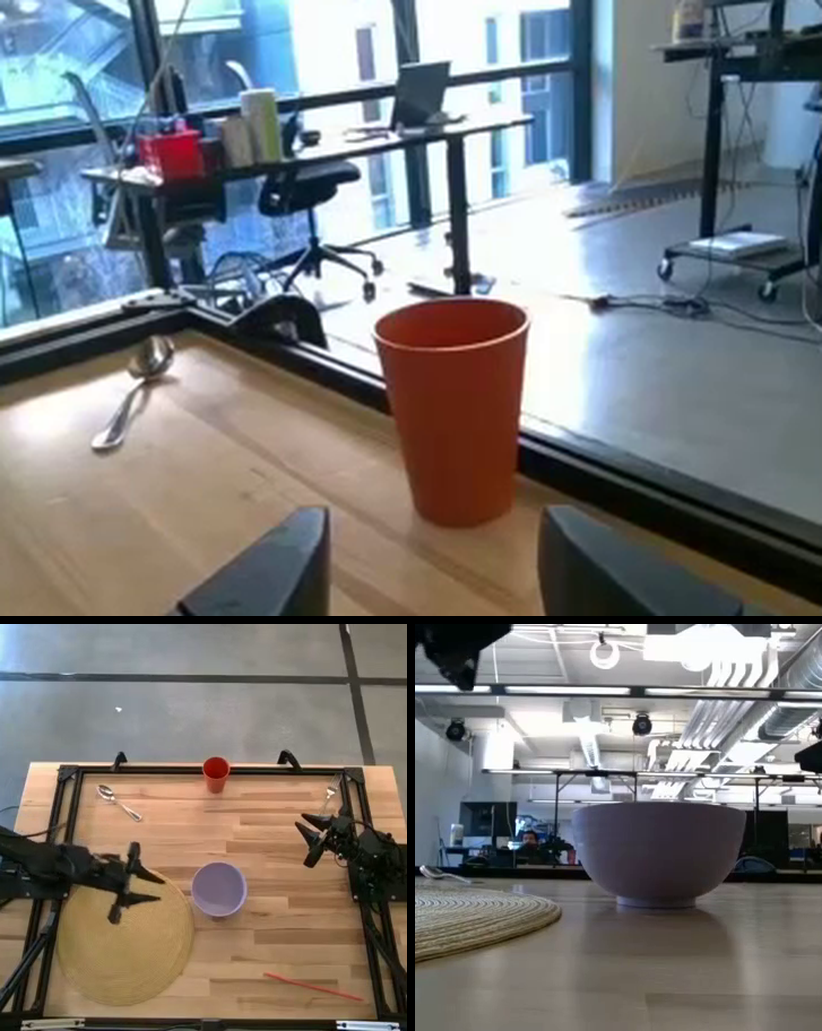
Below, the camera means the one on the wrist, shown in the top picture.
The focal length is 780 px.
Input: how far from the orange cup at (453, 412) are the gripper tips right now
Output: 10.6 in
